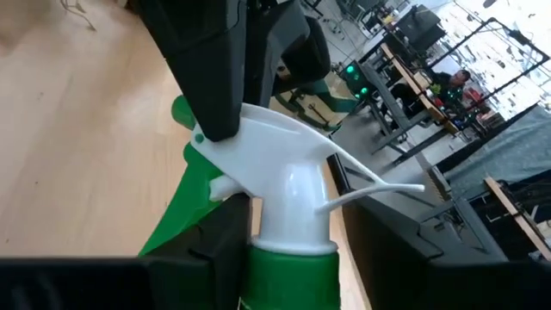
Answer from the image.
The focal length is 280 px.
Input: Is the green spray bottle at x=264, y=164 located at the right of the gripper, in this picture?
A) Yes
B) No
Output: B)
